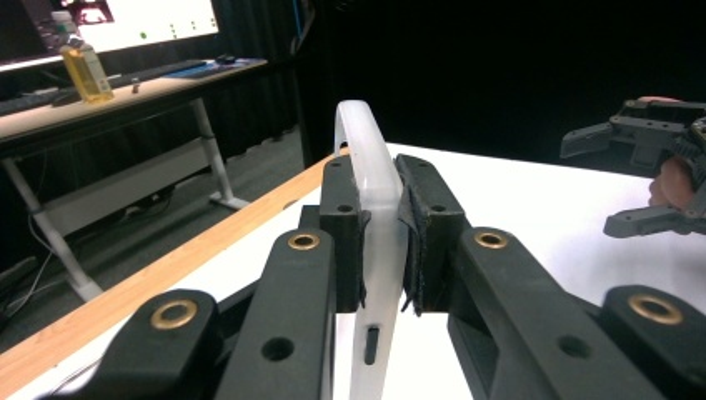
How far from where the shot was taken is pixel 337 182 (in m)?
0.099

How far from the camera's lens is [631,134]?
304 mm

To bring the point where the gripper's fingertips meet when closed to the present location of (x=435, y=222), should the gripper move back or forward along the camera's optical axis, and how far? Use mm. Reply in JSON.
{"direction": "back", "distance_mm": 30}

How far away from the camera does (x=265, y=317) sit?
5.7 cm

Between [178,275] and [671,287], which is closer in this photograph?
[671,287]

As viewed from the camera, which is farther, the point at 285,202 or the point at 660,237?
the point at 285,202

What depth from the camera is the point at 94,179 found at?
1603mm

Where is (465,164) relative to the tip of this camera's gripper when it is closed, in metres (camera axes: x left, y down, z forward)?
(-0.182, -0.064, 0.506)

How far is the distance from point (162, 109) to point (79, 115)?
0.209 meters

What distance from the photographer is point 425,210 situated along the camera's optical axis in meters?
0.083

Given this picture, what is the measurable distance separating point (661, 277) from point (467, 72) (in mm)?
877

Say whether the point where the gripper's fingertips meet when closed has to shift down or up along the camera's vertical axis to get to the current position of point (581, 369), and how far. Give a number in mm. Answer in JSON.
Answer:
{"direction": "down", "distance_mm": 20}

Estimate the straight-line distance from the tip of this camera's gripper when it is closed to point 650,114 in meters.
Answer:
0.323

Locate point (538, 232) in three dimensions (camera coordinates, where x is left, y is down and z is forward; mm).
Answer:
(-226, 39, 438)

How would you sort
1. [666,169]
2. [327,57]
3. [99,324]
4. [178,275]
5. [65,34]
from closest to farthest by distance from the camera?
[666,169], [99,324], [178,275], [65,34], [327,57]

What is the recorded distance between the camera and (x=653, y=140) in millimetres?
298

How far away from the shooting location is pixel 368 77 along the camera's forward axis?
4.581ft

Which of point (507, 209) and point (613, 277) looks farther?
point (507, 209)

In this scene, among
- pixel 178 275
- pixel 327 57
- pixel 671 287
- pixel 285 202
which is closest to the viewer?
pixel 671 287

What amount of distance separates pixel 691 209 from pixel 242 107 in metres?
2.527

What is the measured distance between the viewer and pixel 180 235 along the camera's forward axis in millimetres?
1782

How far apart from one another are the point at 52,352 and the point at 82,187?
1464 millimetres

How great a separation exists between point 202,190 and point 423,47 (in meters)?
1.597

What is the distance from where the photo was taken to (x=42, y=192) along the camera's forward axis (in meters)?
1.377

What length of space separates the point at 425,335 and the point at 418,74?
1069 millimetres

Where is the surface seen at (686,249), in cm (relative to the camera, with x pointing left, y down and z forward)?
(-36.1, 5.2, 38.7)

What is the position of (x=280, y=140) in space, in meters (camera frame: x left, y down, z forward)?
(0.566, -0.466, 2.826)
